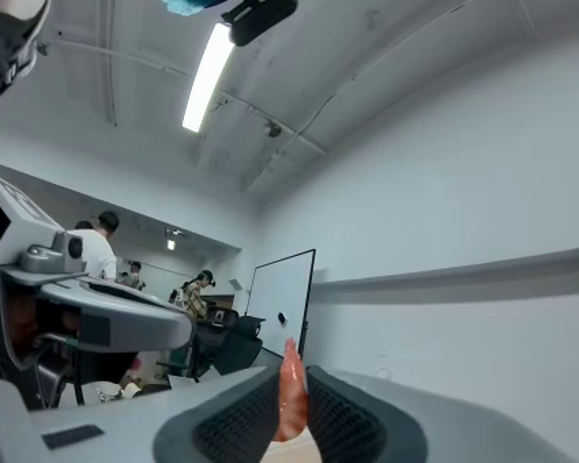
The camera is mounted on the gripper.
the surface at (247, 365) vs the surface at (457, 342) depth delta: 34 cm.
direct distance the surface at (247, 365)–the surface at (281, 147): 216 cm.
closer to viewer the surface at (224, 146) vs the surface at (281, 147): The surface at (281, 147).
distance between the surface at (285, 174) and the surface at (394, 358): 256 cm.
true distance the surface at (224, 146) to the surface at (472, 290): 308 cm.
